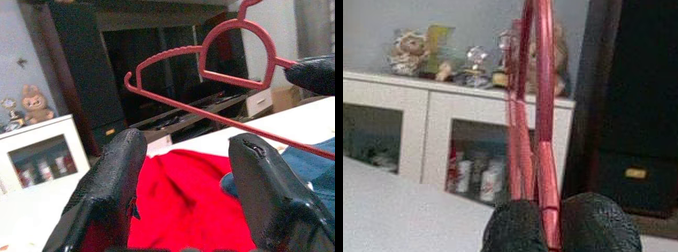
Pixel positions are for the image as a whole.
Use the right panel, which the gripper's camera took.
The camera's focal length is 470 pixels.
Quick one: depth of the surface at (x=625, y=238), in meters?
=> ~0.077 m
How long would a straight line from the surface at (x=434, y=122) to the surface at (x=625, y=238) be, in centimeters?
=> ~115.8 cm
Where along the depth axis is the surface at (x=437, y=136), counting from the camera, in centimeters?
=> ~121.7 cm
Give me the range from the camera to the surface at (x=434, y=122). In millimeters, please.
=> ~1215 mm
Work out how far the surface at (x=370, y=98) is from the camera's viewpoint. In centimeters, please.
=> ~122.6 cm
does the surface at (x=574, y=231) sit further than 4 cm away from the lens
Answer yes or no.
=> yes
